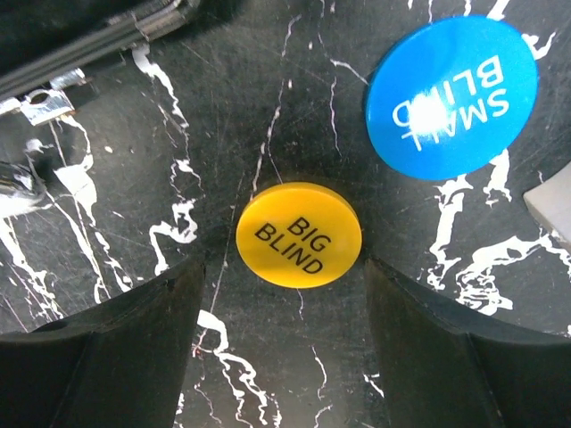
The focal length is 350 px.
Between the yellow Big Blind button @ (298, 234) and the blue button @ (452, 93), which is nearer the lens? the blue button
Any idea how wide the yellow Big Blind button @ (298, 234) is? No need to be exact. 5 cm
